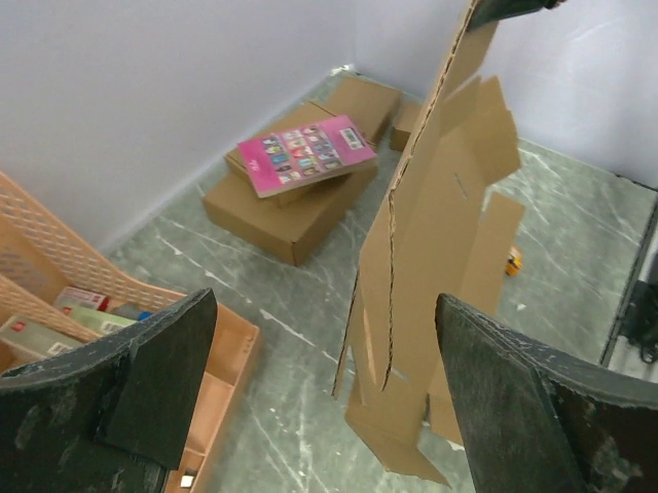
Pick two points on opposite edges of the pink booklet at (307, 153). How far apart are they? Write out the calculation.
Real span ≈ 19.6 cm
Edge pixels: (248, 171), (363, 137)
Span in the image = √((363 − 248)² + (171 − 137)²) = 120 px
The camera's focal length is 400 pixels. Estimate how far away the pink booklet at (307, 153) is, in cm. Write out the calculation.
Depth = focal length × real span ÷ span in the image = 400 × 19.6 ÷ 120 = 65.3 cm
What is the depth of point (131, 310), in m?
0.573
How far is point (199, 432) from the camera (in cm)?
47.9
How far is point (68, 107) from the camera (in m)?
0.525
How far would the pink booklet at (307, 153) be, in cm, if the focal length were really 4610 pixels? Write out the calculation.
Depth = focal length × real span ÷ span in the image = 4610 × 19.6 ÷ 120 = 753.0 cm
